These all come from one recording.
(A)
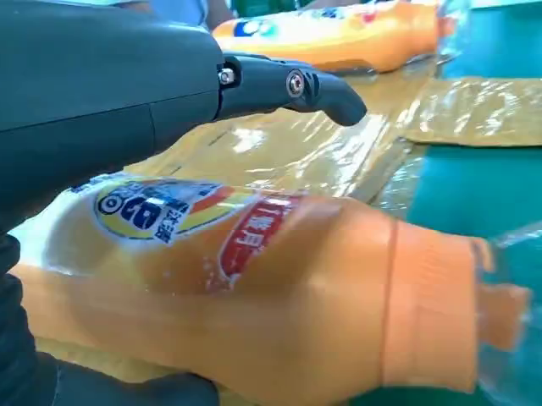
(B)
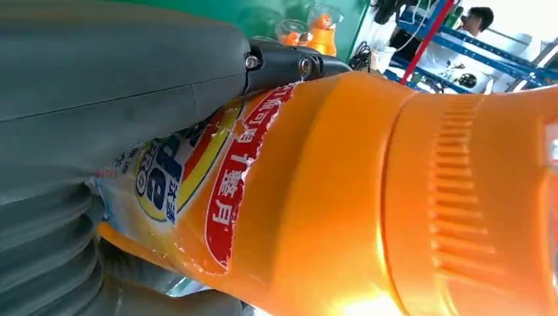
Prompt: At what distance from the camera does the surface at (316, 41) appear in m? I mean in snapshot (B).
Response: 0.51 m

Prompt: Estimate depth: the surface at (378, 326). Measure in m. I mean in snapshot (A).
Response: 0.10 m

